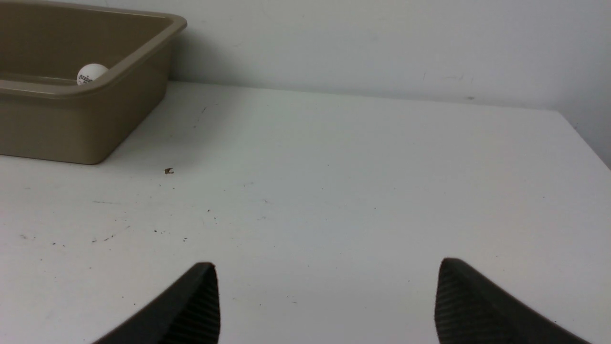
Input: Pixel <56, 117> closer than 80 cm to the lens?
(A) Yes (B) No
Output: A
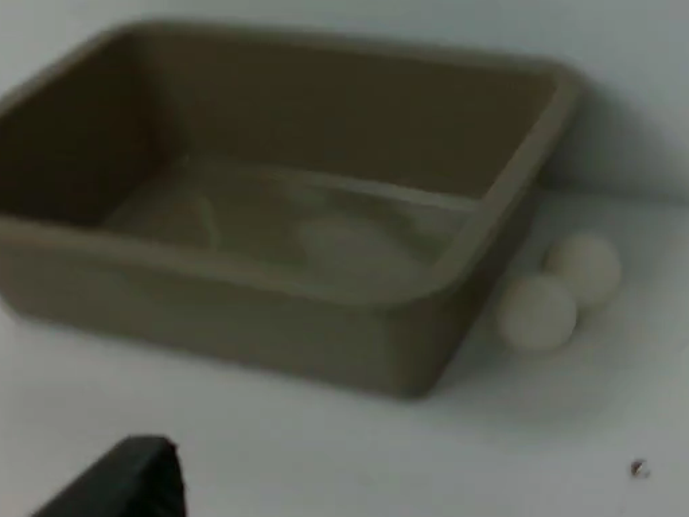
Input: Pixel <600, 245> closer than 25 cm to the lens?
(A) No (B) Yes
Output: A
